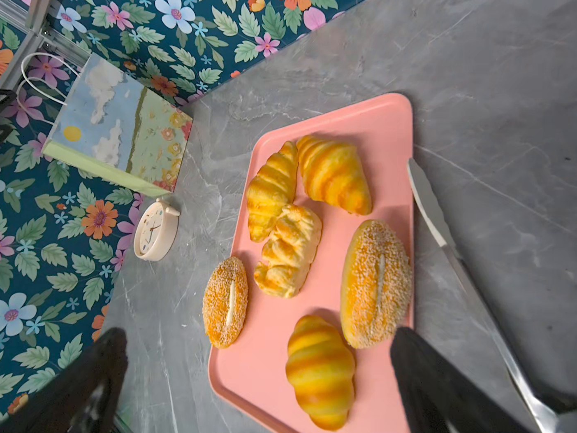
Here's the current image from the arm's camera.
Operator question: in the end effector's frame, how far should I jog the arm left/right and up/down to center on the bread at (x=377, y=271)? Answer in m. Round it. The in-plane displacement from the gripper axis to the bread at (x=377, y=271) amounts to 0.11 meters to the right and 0.08 meters down.
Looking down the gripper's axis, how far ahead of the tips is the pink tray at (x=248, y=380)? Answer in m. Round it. 0.15 meters forward.
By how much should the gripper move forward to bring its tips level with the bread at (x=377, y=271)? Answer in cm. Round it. About 12 centimeters.
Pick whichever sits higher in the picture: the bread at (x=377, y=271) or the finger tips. In the picture, the bread at (x=377, y=271) appears higher than the finger tips.
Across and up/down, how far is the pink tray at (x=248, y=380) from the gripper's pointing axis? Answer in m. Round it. It's 0.01 meters to the left and 0.28 meters down.
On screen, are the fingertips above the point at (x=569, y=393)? Yes.
